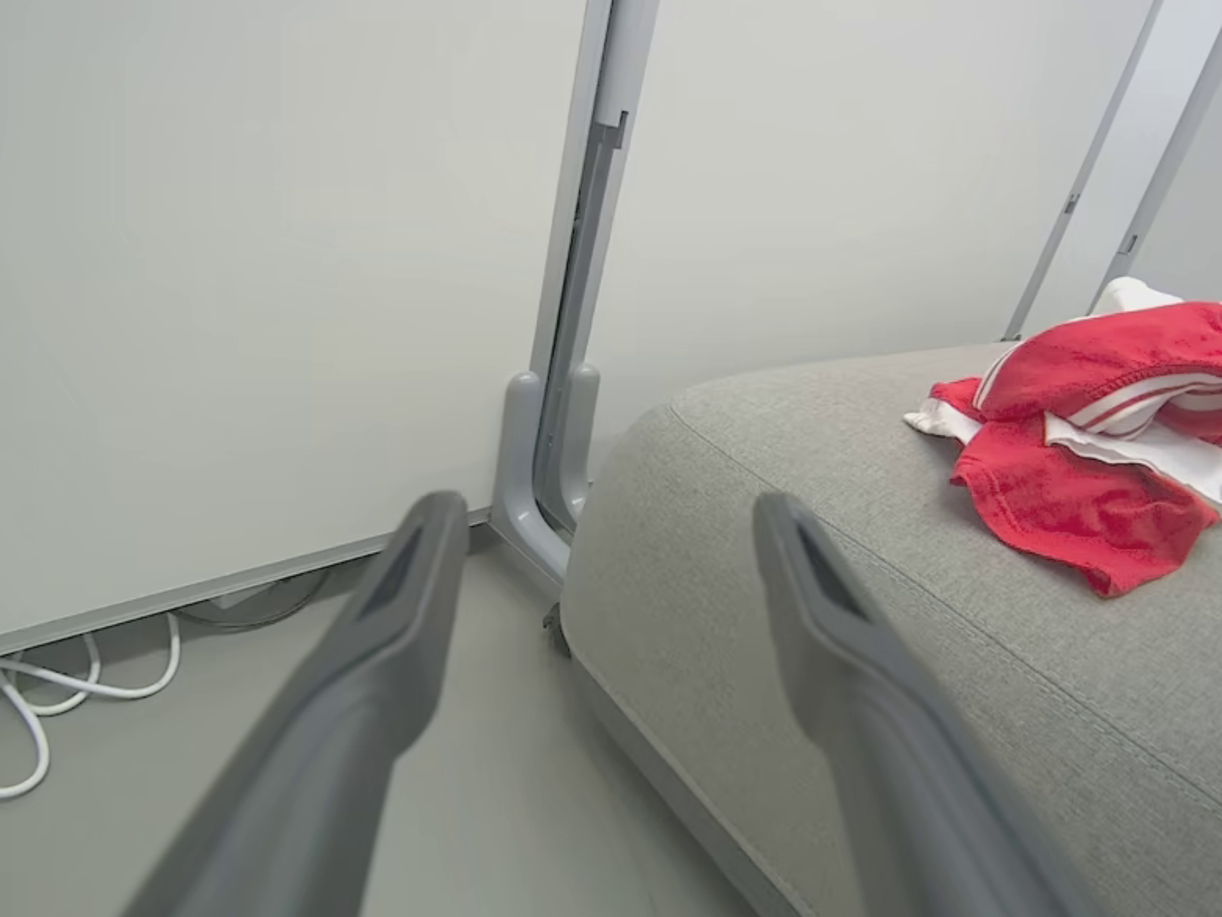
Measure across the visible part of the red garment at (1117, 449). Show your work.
Real size ≈ 14.7 cm
Endpoints: (1087, 319), (1149, 580)
Size in pixels = √((1149 − 1087)² + (580 − 319)²) = 268 px
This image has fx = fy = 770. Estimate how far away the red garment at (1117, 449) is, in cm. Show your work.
Distance = focal length × real size / size in pixels = 770 × 14.7 / 268 = 42.2 cm
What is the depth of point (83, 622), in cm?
61.2
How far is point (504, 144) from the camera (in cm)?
65.1
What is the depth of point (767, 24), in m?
0.758
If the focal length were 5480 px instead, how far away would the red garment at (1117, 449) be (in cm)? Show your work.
Distance = focal length × real size / size in pixels = 5480 × 14.7 / 268 = 300.6 cm
